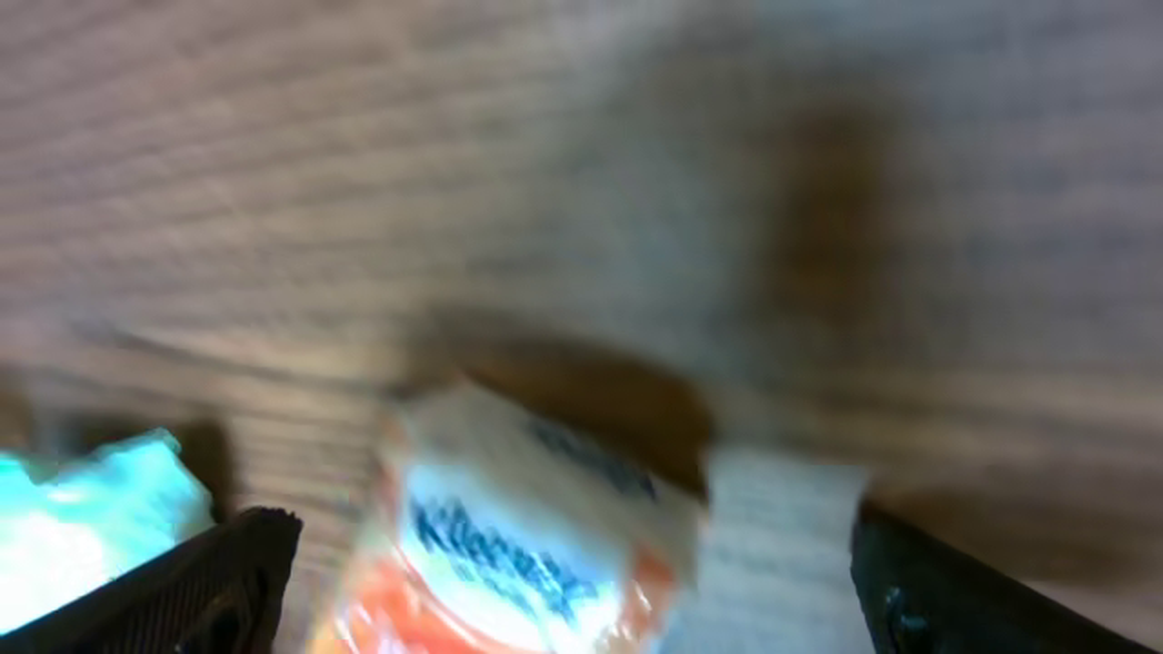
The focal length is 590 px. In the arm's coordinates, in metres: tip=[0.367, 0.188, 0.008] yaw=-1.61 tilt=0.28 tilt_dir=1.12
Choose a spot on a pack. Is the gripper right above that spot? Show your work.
Pack: pixel (529, 547)
Spot straight below the gripper: (575, 540)
Gap right in the image ≈ -0.003 m
Gap up in the image ≈ 0.007 m
Image right, in the arm's axes = (cos(yaw), sin(yaw)) = (cos(-1.61), sin(-1.61)) = (-0.039, -0.999)
Image up, in the arm's axes = (-sin(yaw), cos(yaw)) = (0.999, -0.039)
Move = gap right · image right + gap up · image up = -0.003 · (-0.039, -0.999) + 0.007 · (0.999, -0.039) = (0.007, 0.003) m
New position = tip + move = (0.367, 0.188) + (0.007, 0.003) = (0.374, 0.191) m
Distance to move = √(0.007² + 0.003²) = 0.008 m
Lined up (within 0.02 m)? 0.008 < 0.02, so yes
